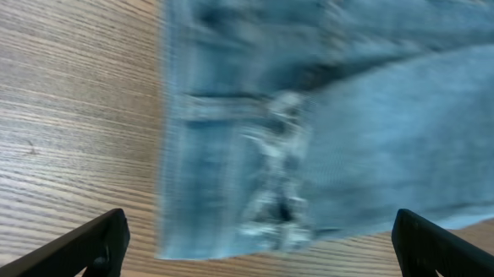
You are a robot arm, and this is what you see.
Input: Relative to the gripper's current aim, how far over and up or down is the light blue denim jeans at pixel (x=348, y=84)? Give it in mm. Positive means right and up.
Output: 71, 3
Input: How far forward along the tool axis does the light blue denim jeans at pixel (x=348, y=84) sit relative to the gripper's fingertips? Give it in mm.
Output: 148
